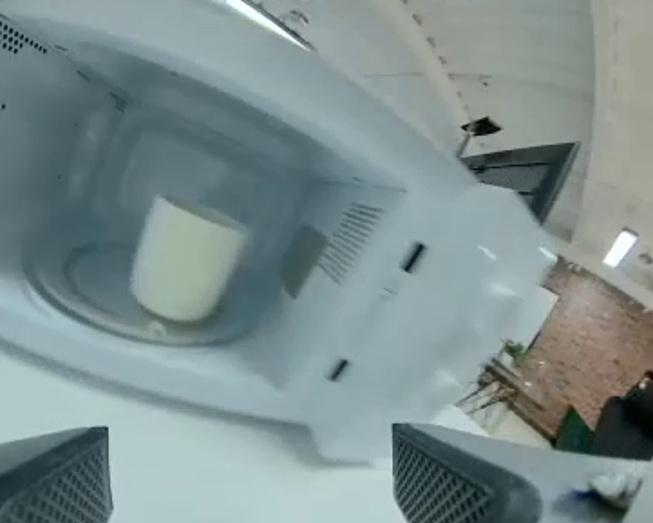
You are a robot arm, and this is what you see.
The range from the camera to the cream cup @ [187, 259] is 21 cm.
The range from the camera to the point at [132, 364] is 16 cm.
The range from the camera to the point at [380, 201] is 21 cm.
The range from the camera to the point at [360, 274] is 19 cm.
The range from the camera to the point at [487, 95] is 255 cm.
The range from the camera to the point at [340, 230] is 25 cm.
